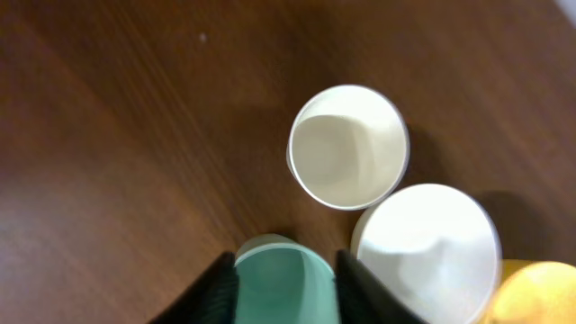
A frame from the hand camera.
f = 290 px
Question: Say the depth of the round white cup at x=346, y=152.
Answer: Around 27.1 cm

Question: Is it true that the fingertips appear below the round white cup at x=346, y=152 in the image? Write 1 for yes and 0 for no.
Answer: 1

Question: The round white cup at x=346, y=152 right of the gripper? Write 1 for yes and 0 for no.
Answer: 1

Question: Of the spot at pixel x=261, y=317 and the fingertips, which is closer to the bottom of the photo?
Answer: The spot at pixel x=261, y=317

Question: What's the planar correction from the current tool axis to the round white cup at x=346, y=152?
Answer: 5.4 cm to the right and 3.9 cm down

